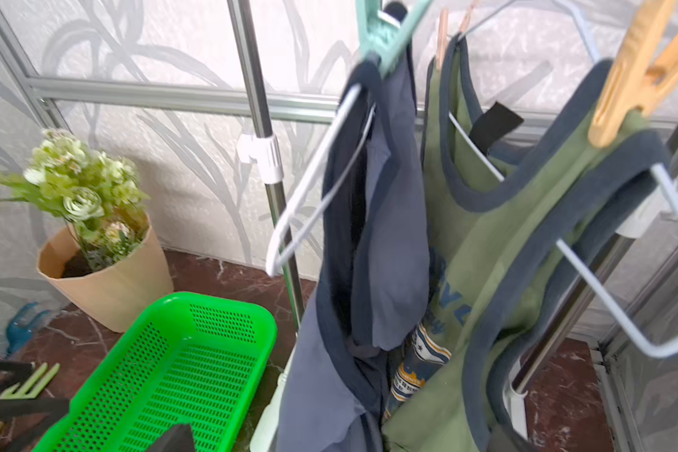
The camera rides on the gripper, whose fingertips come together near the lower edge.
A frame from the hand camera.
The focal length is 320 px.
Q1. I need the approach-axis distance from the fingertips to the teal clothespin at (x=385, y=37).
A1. Around 0.109 m to go.

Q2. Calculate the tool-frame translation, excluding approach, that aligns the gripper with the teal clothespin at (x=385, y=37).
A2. Aligning the claw with the teal clothespin at (x=385, y=37) in the gripper frame takes 0.020 m right and 0.105 m up.

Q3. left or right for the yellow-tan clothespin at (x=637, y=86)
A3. Hmm, right.

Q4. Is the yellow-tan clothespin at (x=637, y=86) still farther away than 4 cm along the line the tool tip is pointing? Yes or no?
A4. Yes

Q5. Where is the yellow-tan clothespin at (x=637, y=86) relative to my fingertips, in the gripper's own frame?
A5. The fingertips will meet the yellow-tan clothespin at (x=637, y=86) after a gripper-frame move of 0.126 m right, 0.086 m up and 0.091 m forward.

